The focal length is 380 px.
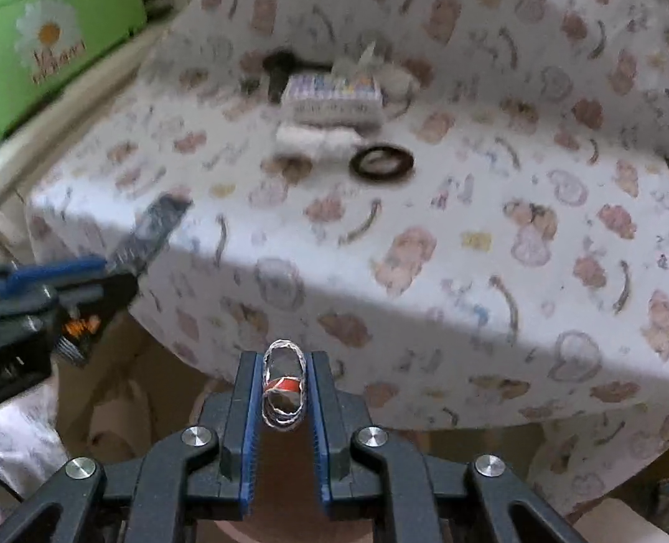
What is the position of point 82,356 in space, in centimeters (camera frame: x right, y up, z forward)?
(-10.8, -3.8, 13.6)

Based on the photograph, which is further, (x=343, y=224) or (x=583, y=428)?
(x=583, y=428)

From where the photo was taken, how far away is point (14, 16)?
25.8 centimetres

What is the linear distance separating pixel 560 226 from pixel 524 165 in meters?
0.059

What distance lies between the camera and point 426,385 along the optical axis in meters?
0.230

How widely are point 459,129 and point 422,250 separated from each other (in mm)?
129

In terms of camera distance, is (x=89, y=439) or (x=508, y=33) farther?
(x=89, y=439)

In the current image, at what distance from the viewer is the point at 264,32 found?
1.054ft

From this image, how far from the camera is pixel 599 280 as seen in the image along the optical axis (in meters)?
0.187

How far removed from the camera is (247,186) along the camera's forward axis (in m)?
0.252

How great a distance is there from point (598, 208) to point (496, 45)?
15.7 cm

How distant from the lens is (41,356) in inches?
3.22

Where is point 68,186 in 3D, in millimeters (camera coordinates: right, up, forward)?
(-239, 77, 280)

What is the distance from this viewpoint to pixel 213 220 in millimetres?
235

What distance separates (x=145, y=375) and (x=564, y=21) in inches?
30.30

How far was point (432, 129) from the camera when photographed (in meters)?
0.275

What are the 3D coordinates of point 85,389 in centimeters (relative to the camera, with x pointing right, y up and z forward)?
(-41.4, -20.6, 52.5)

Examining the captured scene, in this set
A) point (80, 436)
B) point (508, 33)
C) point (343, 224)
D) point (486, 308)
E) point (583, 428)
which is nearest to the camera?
point (486, 308)

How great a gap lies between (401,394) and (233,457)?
19.8 cm

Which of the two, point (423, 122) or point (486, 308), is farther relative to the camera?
point (423, 122)

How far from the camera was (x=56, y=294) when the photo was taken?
0.107 metres

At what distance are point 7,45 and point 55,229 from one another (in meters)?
0.273

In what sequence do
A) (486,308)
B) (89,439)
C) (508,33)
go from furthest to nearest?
(89,439) > (508,33) > (486,308)
